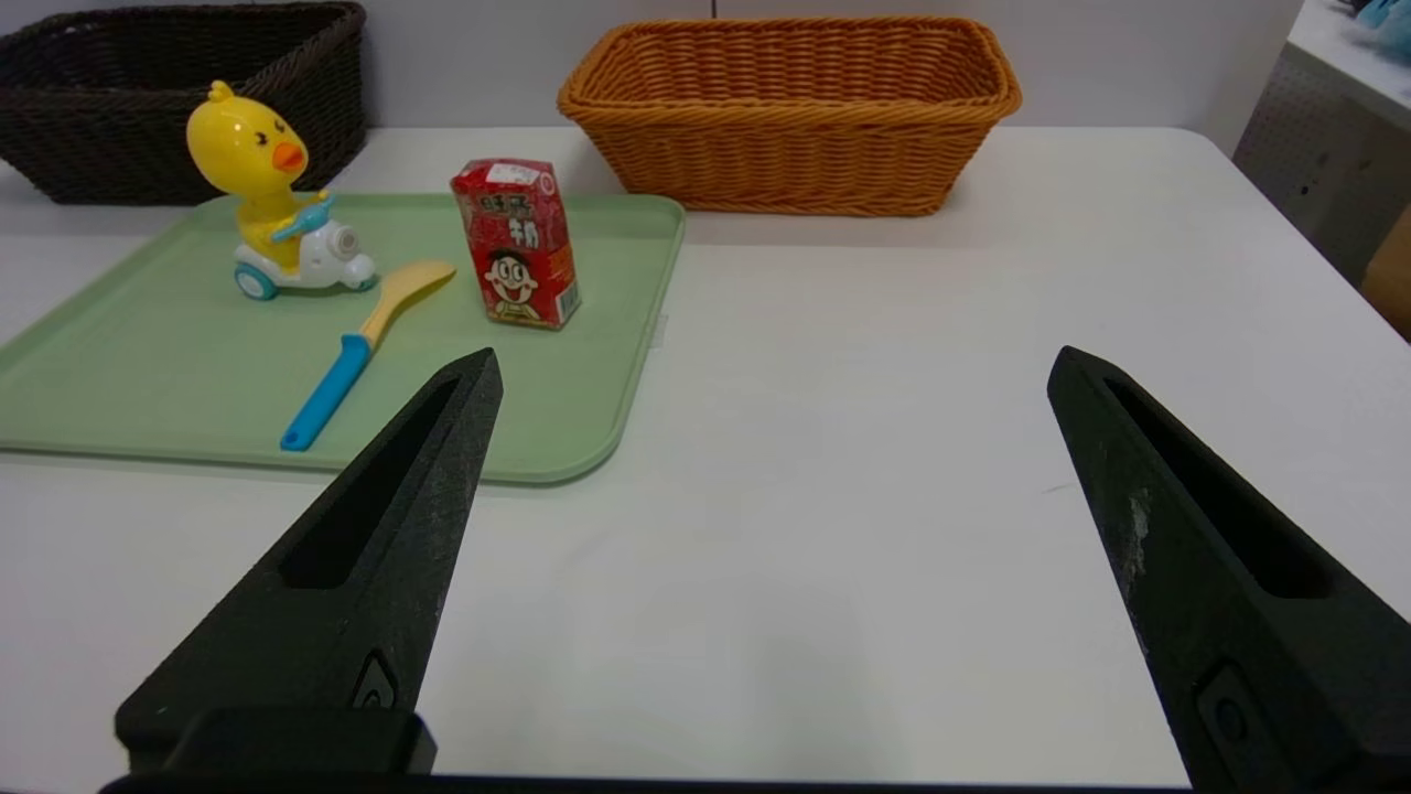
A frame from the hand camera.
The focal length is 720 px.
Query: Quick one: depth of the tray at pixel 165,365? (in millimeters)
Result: 411 millimeters
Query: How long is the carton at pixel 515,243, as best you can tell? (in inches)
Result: 3.7 inches
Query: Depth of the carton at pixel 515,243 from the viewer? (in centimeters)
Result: 38.3 centimeters
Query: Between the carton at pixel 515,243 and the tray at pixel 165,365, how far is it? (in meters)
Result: 0.223 meters
